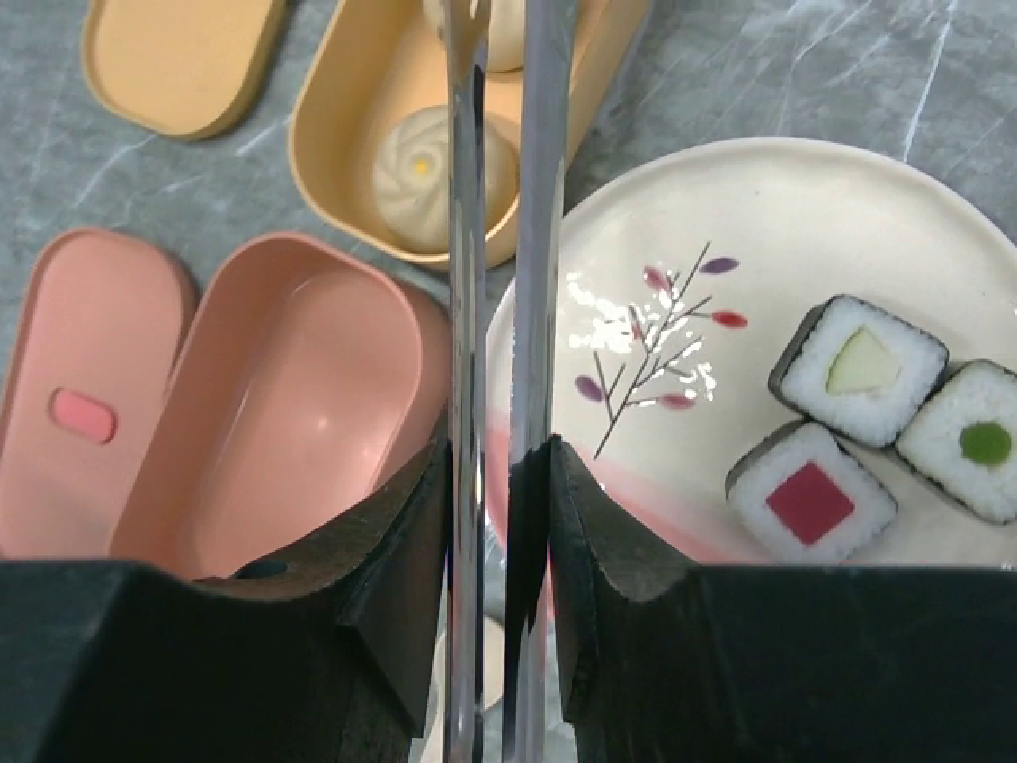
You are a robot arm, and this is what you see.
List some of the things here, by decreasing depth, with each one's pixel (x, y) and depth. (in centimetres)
1. pink plastic container: [305, 377]; 28.5 cm
2. yellow plastic container: [377, 64]; 26.3 cm
3. white plate: [768, 229]; 23.0 cm
4. sushi roll: [798, 491]; 20.3 cm
5. sushi roll: [854, 367]; 20.1 cm
6. sushi roll: [962, 441]; 19.4 cm

